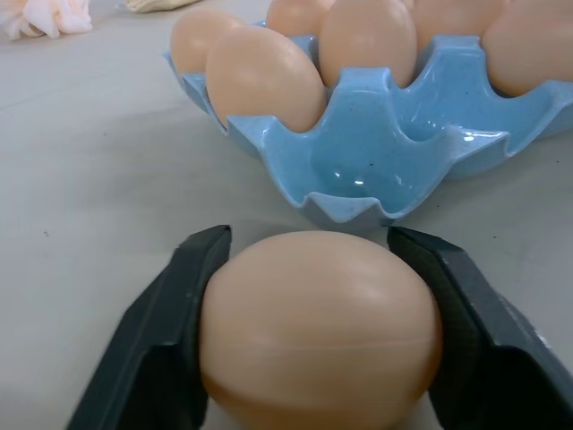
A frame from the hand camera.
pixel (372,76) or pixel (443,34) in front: pixel (372,76)
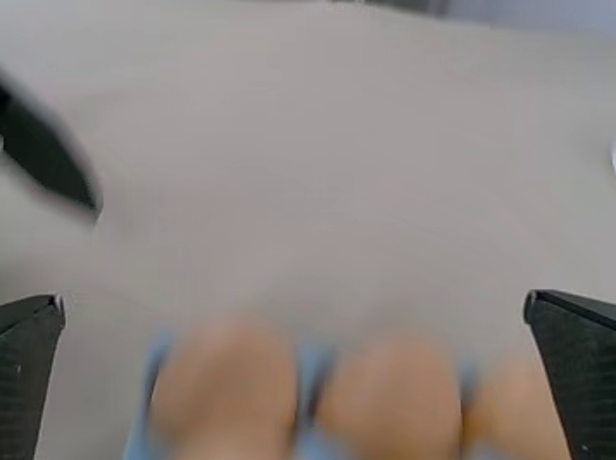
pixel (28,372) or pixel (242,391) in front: pixel (28,372)
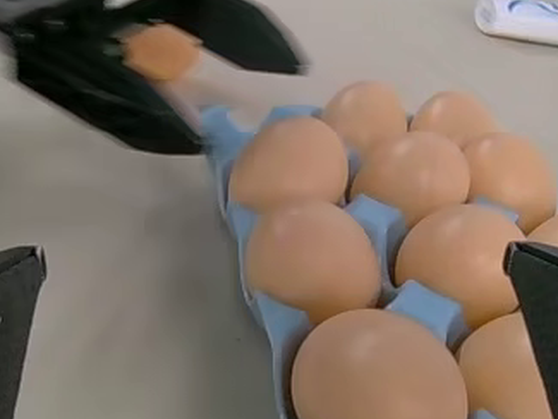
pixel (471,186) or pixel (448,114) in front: pixel (471,186)
